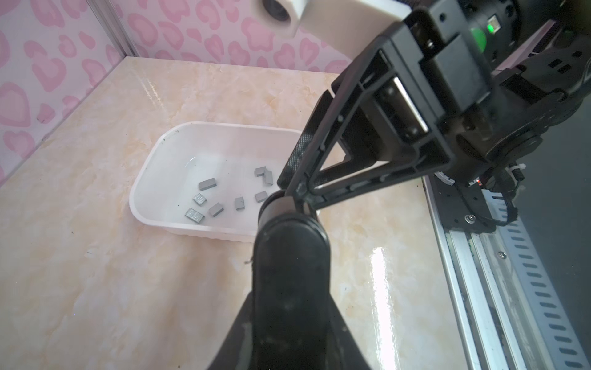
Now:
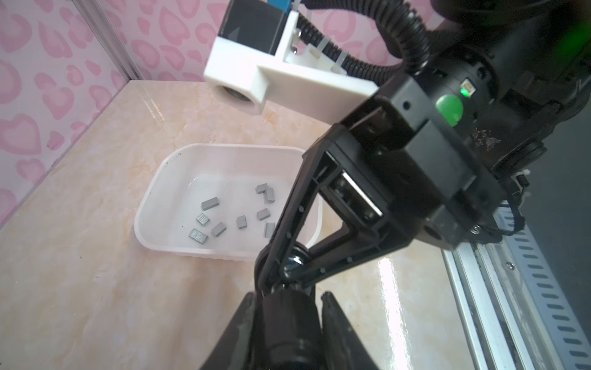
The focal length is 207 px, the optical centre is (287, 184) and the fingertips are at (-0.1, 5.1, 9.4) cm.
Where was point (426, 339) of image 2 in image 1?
[418, 321]
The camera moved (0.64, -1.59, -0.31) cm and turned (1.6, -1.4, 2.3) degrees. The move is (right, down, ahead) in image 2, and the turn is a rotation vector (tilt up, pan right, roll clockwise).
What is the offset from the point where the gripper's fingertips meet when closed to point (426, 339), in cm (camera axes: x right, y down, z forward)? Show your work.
Match in image 1: (418, 321)
Lens distortion: small, but non-square pixels can throw off triangulation
Depth by eye ~ 24.4 cm
Right of the camera ~ 16.4 cm
Down from the camera ~ 17.0 cm
From the fingertips = (right, down, depth) - fingertips = (16.4, 17.0, 24.4) - (-0.1, 5.1, 9.4) = (16.5, 11.9, 15.0) cm
If I closed now, would that point be between the fingertips? no
